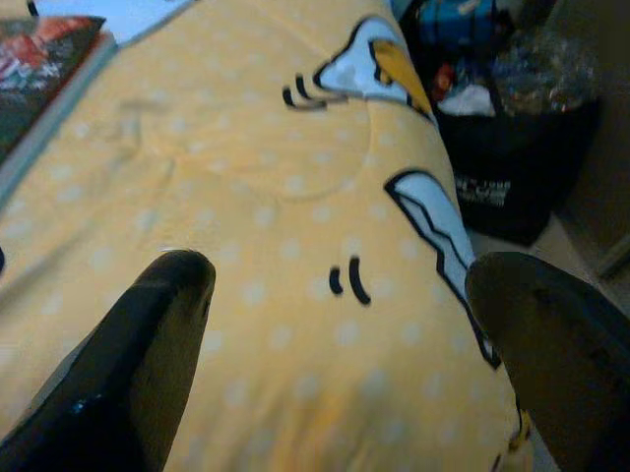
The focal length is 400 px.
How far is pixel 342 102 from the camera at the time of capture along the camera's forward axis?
284 millimetres

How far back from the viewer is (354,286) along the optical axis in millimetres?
197

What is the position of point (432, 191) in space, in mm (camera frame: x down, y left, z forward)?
(-26, -77, 257)

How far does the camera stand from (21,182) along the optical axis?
22.2cm

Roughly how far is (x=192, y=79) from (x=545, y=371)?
28.8cm

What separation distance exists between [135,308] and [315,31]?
34.1cm

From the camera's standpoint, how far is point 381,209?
22.6cm

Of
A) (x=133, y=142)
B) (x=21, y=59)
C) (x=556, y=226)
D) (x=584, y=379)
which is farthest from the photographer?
(x=556, y=226)

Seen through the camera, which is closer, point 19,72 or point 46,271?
point 46,271

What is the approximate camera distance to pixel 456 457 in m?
0.201

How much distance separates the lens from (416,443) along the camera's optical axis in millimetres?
190

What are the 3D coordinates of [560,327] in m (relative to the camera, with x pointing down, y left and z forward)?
(0.017, -0.044, 0.071)

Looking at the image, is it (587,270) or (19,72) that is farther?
(587,270)

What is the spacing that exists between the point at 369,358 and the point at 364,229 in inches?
2.68

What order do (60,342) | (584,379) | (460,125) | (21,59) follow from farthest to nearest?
(460,125), (21,59), (60,342), (584,379)

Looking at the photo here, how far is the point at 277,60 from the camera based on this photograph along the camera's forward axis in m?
0.313

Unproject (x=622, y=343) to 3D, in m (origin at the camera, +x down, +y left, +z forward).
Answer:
(0.018, -0.048, 0.062)

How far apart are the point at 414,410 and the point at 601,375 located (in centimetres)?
13.9

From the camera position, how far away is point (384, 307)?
195 mm

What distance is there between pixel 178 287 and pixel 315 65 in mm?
276

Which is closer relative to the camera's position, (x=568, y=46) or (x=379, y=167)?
(x=379, y=167)

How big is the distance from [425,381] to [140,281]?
15.5cm

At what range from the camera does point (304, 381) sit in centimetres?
17.8
